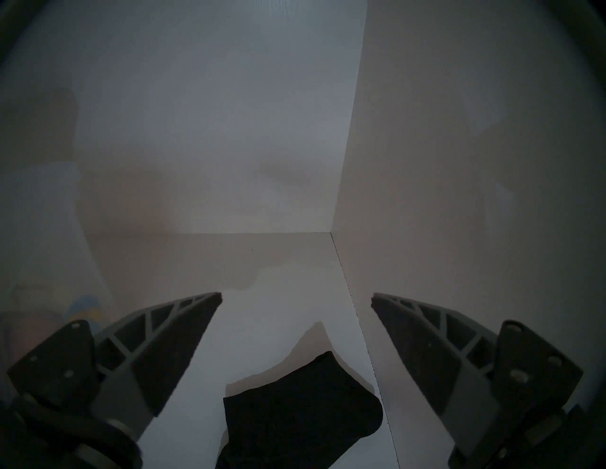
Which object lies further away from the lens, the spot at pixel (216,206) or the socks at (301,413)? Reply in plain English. The spot at pixel (216,206) is further.
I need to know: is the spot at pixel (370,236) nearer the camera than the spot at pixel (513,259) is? no
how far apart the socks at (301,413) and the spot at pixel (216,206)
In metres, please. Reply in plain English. 0.356 m
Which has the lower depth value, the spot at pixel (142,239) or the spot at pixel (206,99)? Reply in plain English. Should be the spot at pixel (206,99).
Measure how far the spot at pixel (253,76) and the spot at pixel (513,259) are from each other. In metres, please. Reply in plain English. About 0.358 m.
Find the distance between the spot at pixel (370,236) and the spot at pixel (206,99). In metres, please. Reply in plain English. The distance is about 0.308 m.
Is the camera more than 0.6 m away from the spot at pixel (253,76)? no
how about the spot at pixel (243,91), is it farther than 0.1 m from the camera yes
